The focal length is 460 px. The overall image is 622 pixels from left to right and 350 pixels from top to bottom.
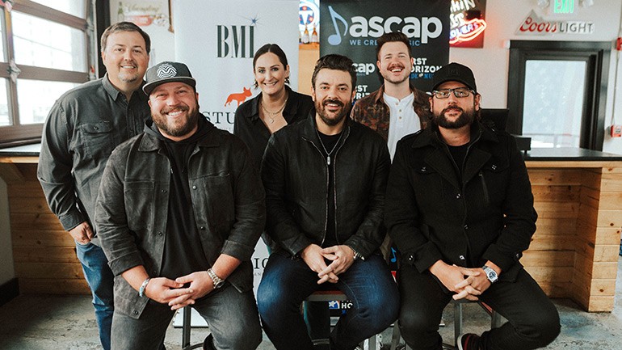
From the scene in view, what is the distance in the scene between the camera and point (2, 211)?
3.10 m

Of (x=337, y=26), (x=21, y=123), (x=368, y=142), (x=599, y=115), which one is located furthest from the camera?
(x=599, y=115)

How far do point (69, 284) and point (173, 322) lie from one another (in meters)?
0.94

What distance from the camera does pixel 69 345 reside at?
2.62 meters

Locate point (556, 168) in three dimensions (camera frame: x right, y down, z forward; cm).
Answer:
(164, -4, 309)

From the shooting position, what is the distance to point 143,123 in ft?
6.66

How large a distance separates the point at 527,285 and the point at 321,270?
2.76 ft

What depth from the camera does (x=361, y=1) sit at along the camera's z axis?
3043 millimetres

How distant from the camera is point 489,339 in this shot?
1.91 metres

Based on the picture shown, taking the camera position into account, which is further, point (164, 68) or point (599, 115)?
point (599, 115)

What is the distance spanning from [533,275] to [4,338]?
339 cm

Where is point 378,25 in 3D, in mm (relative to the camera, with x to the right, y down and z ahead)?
(449, -994, 3074)

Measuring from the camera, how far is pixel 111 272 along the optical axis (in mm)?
2098

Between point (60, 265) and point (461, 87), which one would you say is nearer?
point (461, 87)

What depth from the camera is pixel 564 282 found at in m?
3.25

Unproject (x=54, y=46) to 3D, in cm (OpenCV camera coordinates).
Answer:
(-239, -120, 431)

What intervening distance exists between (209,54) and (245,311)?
5.14 feet

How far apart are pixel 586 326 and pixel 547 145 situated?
3.43m

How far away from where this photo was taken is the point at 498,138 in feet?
6.68

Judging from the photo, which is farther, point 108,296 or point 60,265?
point 60,265

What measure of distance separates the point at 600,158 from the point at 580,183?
304mm

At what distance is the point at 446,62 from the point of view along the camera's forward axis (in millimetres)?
3166

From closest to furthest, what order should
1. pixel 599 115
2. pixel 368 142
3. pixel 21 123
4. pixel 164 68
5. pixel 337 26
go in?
pixel 164 68
pixel 368 142
pixel 337 26
pixel 21 123
pixel 599 115
